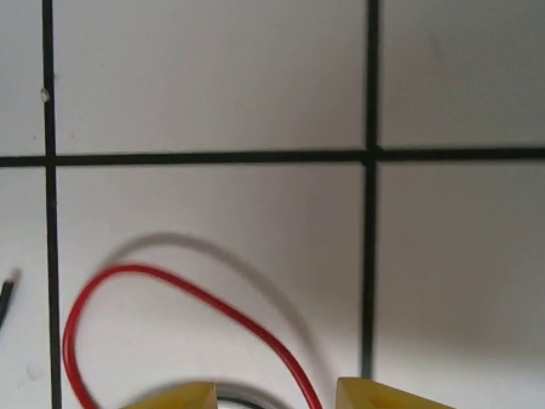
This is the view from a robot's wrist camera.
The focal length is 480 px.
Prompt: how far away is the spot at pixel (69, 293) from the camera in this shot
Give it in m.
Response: ~0.151 meters.

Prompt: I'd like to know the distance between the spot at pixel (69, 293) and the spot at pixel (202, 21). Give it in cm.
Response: ~9.3 centimeters.

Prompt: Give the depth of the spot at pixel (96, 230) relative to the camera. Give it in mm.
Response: ~148 millimeters.

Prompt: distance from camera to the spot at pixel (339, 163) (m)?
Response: ~0.130 meters.

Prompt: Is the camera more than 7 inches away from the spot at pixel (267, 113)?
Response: No.

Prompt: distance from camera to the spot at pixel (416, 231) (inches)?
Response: ~4.9 inches.

